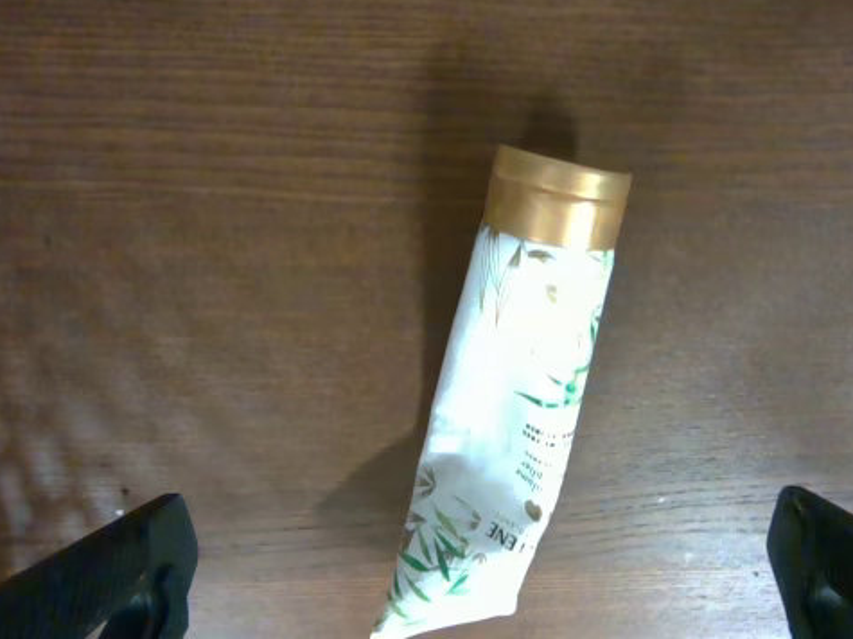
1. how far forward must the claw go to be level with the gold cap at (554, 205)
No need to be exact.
11 centimeters.
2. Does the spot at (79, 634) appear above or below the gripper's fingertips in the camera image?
Below.
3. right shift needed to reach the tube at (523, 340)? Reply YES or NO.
YES.
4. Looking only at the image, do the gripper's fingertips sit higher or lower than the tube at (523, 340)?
Lower.
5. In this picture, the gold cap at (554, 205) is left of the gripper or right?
Right.
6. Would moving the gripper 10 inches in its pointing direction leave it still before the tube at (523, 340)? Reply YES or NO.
NO.
